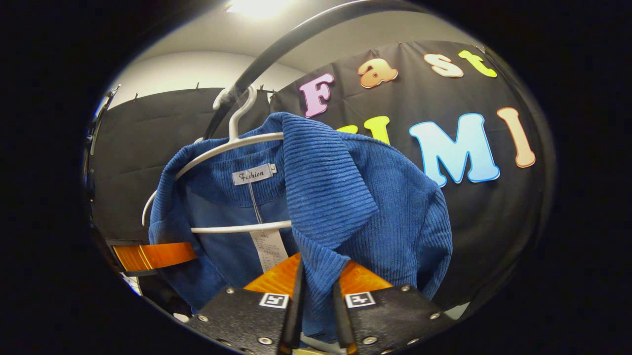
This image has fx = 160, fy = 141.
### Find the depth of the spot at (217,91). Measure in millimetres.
904 mm, roughly.

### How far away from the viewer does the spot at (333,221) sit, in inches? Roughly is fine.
Looks like 4 in.

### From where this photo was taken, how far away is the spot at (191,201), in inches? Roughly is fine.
It's 6 in away.

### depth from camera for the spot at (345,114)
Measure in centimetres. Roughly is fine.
87 cm or so.

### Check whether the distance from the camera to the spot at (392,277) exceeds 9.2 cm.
Yes

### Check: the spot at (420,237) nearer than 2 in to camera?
No

